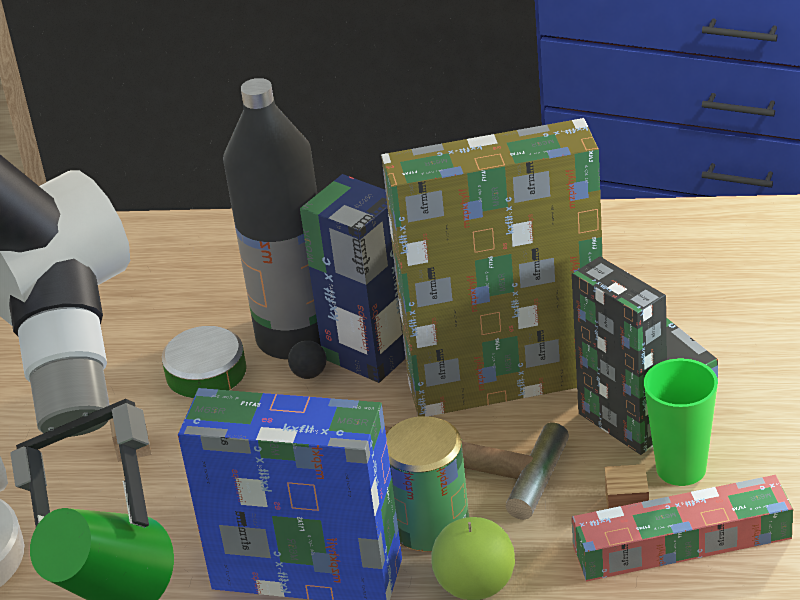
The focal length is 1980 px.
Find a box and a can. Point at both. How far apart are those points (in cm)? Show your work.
Box: at (354, 277), depth ≈ 196.3 cm
Can: at (203, 360), depth ≈ 203.9 cm
Offset in the image plane ≈ 17.9 cm
Depth offset = 203.9 - 196.3 = 7.6 cm
Total distance = √(offset in the image plane² + depth offset²) = √(17.9² + 7.6²) = 19.4 cm
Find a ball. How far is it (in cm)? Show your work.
Position in the image: (307, 359)
Opposite edges: (293, 346), (320, 373)
Apparent size = √((320 - 293)² + (373 - 346)²) = 38 px
Physical size ≈ 3.9 cm
Depth = focal length · physical size / apparent size = 1980 · 3.9 / 38 = 203.2 cm
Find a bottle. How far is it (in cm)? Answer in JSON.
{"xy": [272, 219], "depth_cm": 196.9}
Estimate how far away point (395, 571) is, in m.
1.815
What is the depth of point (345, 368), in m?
2.061
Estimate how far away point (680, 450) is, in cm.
184.7
